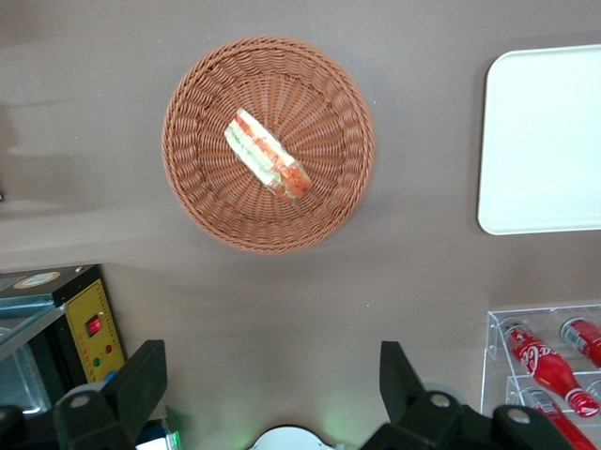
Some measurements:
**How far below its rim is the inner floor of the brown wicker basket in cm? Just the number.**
5

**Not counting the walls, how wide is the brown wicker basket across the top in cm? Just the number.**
27

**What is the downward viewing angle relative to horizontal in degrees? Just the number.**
75

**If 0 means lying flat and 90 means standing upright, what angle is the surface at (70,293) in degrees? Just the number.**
90

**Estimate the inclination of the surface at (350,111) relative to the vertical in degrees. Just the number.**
31

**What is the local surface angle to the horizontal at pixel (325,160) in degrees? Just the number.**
4

